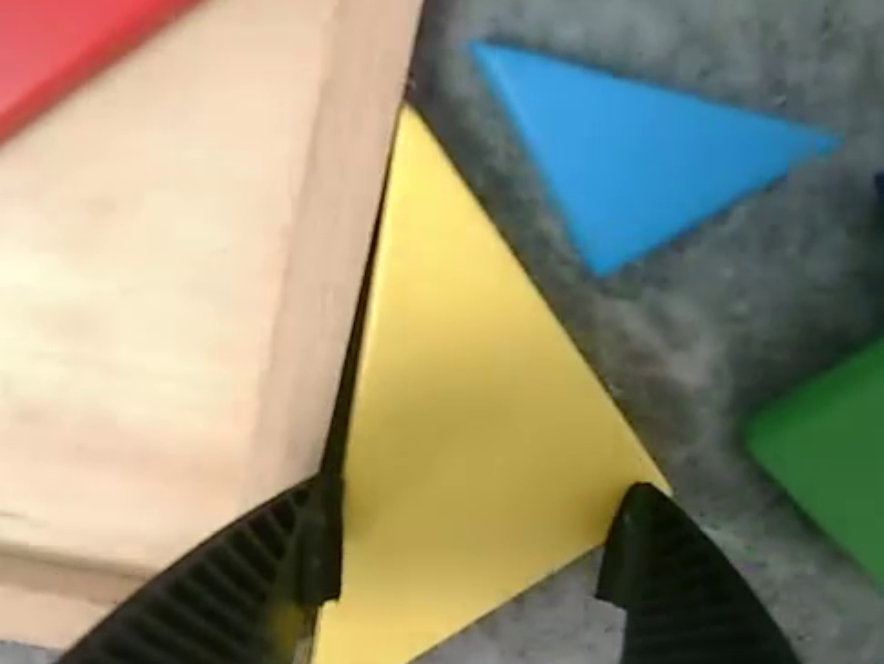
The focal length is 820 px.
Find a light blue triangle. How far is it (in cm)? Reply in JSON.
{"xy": [635, 141], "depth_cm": 10.6}
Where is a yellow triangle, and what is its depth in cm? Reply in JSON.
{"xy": [471, 391], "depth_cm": 11.6}
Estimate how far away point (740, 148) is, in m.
0.11
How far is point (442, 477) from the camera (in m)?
0.12
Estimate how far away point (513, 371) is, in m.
0.12
